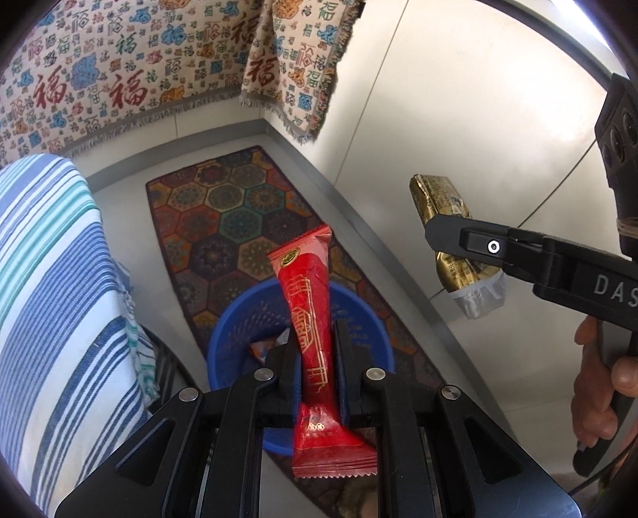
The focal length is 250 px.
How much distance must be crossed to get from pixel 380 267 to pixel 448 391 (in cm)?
65.1

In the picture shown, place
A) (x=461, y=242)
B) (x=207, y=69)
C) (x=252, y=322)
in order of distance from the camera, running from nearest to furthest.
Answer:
(x=461, y=242), (x=252, y=322), (x=207, y=69)

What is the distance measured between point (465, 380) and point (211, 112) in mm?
1157

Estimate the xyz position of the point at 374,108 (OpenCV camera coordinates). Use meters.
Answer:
(0.126, -0.344, 0.458)

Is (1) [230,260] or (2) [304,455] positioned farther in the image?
(1) [230,260]

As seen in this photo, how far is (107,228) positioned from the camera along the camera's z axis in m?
0.561

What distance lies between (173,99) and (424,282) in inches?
35.01

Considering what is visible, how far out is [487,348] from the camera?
45.7 cm

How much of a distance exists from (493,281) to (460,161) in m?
0.376

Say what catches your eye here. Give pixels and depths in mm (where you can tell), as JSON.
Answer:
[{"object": "long red snack wrapper", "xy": [309, 307], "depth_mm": 104}, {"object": "striped cloth", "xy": [52, 287]}, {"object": "round blue basket", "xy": [235, 331]}, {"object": "white cabinet wall", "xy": [459, 120], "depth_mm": 327}]

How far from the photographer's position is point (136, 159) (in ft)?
2.067

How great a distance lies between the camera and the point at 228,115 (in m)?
0.727

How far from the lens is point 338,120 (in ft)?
1.834

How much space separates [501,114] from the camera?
0.258m

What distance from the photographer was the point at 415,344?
597 mm

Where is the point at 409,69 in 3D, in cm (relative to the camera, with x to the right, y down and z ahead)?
(17.8, -37.6, 34.2)

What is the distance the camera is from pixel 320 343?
0.315 feet

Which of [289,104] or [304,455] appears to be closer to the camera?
[304,455]
